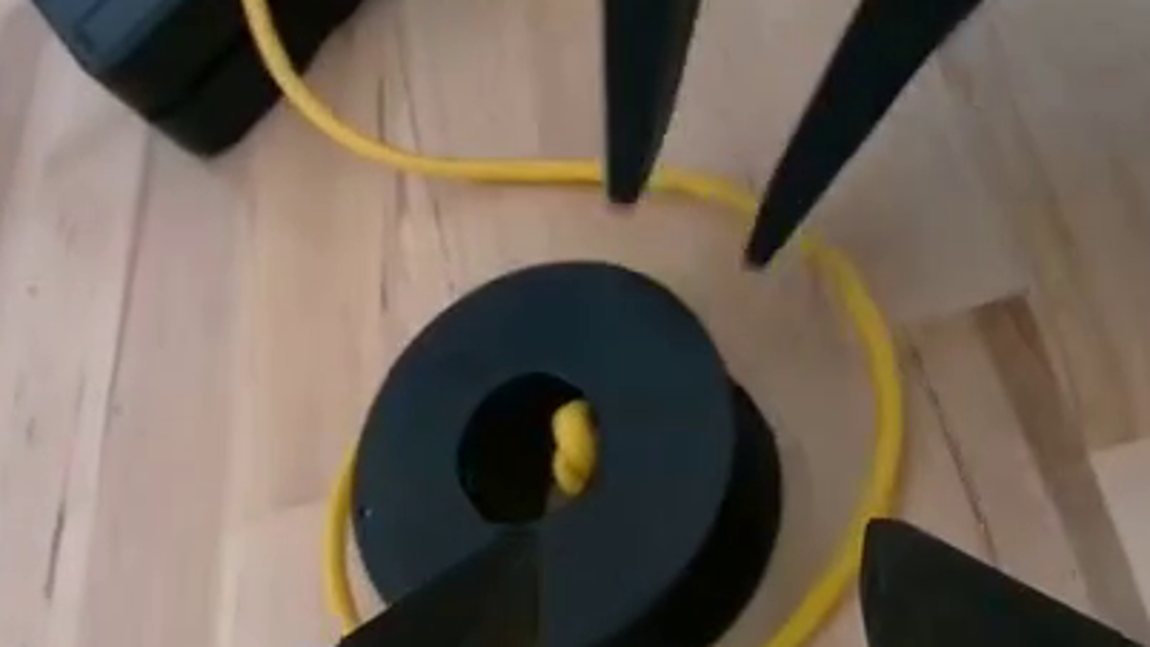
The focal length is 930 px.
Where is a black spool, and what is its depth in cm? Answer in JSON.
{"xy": [570, 330], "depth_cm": 15.3}
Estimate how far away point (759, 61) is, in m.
0.20
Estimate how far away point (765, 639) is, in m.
0.16
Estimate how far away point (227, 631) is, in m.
0.20
